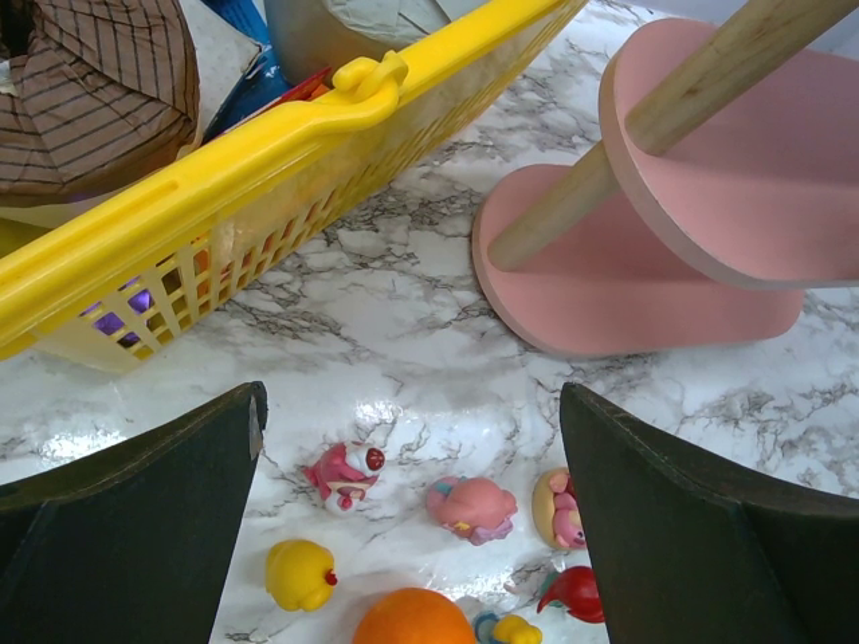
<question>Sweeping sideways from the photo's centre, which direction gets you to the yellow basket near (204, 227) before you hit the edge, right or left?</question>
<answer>Left.</answer>
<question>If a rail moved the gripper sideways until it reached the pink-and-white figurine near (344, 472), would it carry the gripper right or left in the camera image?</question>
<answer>Left.</answer>
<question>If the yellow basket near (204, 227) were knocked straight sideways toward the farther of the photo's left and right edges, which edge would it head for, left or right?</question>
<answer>Right.</answer>
